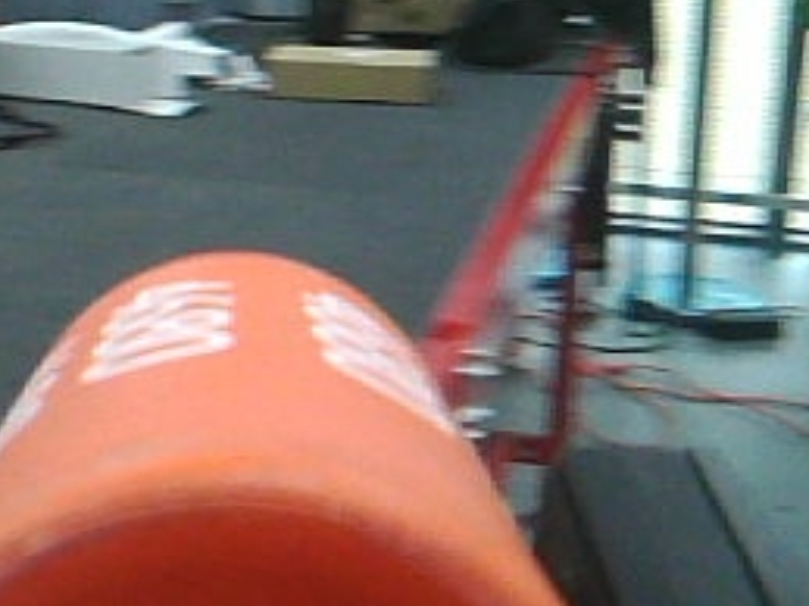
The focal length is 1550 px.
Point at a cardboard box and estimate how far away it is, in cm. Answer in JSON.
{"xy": [345, 73], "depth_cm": 200.4}
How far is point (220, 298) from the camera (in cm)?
14.3
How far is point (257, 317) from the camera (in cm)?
13.5
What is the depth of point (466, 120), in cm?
190.5
